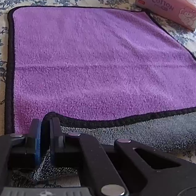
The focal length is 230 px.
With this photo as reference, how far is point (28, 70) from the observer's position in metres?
0.250

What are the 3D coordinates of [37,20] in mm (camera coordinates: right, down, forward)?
(-95, -124, 342)

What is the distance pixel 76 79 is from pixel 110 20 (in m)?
0.189

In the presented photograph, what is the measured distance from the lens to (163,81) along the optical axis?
0.956ft

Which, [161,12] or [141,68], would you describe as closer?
[141,68]

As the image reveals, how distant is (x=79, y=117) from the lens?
0.704ft

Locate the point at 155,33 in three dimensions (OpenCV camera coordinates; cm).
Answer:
(10.7, -11.3, 39.2)

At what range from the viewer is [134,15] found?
42.9cm

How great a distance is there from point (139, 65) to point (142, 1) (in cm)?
24.9

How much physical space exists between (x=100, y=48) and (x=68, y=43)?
46mm

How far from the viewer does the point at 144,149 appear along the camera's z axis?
0.094 metres

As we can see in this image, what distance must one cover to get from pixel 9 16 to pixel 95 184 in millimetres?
346

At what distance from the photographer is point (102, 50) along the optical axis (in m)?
0.313

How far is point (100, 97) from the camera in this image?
233 millimetres

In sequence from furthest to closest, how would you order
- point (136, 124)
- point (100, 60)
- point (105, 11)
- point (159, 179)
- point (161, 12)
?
point (161, 12) > point (105, 11) > point (100, 60) > point (136, 124) > point (159, 179)

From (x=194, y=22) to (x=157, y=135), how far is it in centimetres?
34.7

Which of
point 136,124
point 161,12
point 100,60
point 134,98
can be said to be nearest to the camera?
point 136,124

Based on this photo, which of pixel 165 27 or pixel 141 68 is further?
pixel 165 27

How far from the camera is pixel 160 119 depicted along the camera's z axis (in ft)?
0.766

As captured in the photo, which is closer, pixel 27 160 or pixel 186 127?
pixel 27 160

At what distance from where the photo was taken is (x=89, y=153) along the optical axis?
8.8 cm

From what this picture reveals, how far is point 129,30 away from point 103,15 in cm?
6.3

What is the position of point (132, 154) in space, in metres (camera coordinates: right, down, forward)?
(0.014, 0.022, 0.089)
